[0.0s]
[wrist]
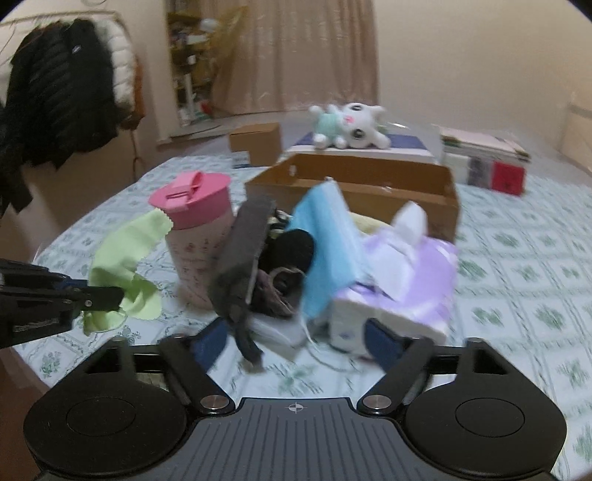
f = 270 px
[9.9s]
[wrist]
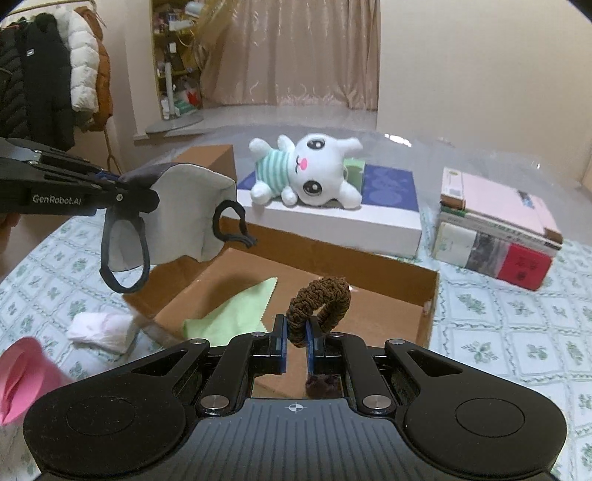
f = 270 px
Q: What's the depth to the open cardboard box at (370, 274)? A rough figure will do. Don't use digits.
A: fourteen inches
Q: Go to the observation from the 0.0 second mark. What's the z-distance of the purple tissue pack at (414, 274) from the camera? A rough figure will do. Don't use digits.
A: nine inches
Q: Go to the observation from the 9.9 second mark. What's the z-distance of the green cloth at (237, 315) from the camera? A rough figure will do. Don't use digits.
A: fourteen inches
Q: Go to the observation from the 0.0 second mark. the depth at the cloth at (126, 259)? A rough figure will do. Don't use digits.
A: seven inches
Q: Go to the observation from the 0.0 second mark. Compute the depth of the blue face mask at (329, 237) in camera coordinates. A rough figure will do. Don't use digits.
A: eleven inches
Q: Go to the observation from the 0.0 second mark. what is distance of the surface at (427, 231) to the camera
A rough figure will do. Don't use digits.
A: fourteen inches
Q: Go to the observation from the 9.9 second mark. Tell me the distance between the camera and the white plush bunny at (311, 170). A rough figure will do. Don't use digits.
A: seventeen inches
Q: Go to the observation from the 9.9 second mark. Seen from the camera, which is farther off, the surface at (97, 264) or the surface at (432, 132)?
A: the surface at (432, 132)
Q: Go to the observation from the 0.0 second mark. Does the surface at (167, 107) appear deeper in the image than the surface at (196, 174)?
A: yes
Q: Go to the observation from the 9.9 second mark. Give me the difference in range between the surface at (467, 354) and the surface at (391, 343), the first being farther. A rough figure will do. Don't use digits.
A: eight inches
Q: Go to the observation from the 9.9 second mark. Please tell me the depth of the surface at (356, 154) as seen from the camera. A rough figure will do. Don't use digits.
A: seventeen inches
